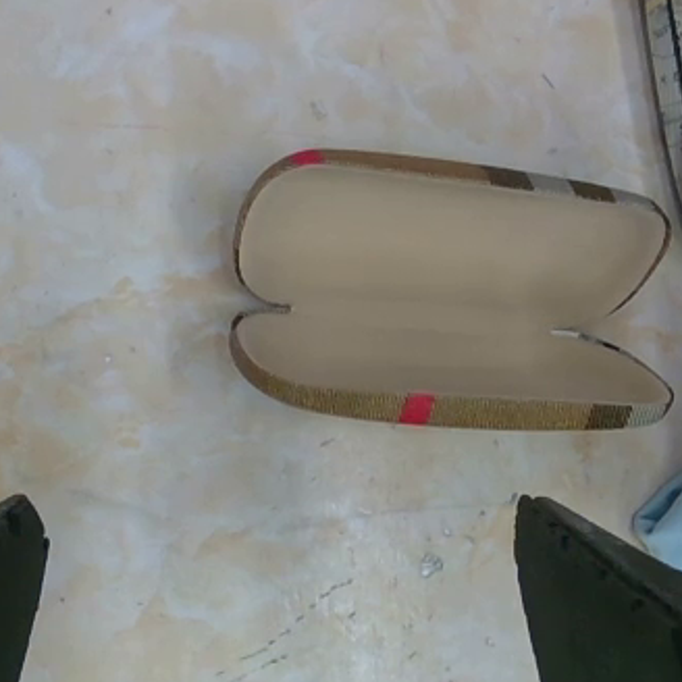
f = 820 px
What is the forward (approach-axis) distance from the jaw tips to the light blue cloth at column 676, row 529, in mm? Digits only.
91
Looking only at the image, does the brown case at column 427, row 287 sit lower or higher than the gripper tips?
Higher.
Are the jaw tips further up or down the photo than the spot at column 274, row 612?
Up.
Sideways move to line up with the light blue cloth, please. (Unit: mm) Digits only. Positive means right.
157
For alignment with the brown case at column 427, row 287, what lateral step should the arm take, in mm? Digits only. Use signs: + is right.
56
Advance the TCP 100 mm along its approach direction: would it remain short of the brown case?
Yes.
